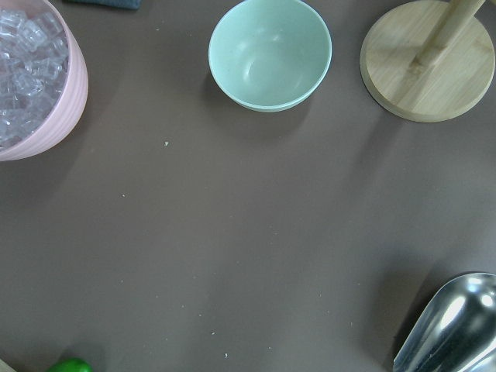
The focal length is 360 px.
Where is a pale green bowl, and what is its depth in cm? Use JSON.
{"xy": [271, 46], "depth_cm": 43.9}
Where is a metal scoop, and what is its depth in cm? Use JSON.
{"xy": [452, 339], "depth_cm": 36.2}
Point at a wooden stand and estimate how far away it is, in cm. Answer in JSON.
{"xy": [428, 54], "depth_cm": 39.4}
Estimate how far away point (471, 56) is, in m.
0.410
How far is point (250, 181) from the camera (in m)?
0.427
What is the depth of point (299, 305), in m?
0.397
